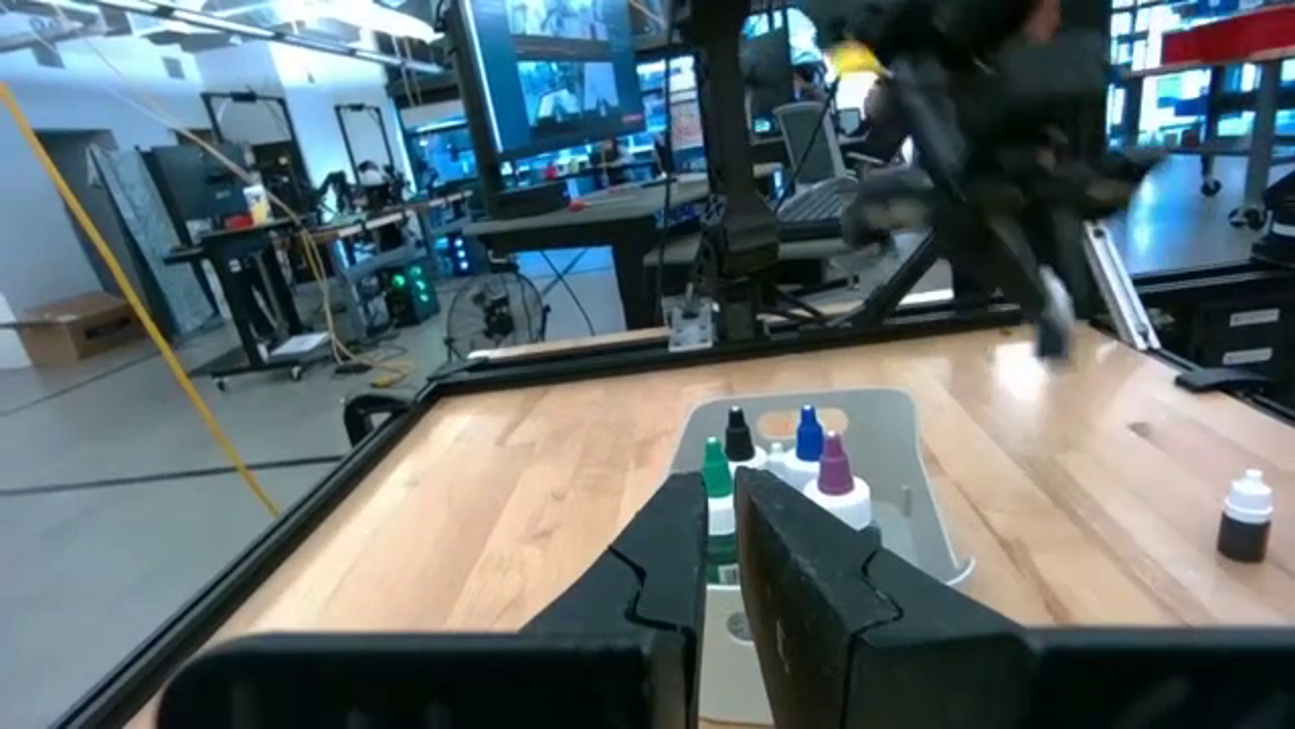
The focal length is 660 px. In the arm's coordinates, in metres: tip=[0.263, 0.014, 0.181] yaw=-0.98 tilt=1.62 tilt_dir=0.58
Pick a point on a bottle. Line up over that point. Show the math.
Bottle: at (1247, 505)
Going straight down, the gripper lands: below the image
Gap right in the image ≈ 0.274 m
Gap up in the image ≈ 0.199 m
Image right, in the arm's axes = (cos(yaw), sin(yaw)) = (cos(-0.98), sin(-0.98)) = (0.557, -0.830)
Image up, in the arm's axes = (-sin(yaw), cos(yaw)) = (0.830, 0.557)
Move = gap right × image right + gap up × image up = 0.274 × (0.557, -0.830) + 0.199 × (0.830, 0.557) = (0.318, -0.117) m
Goal = tip + move = (0.263, 0.014) + (0.318, -0.117) = (0.581, -0.103) m
Distance to move = √(0.318² + (-0.117)²) = 0.339 m
Lined up before the move (within 0.02 m)? 0.339 ≥ 0.02, so no
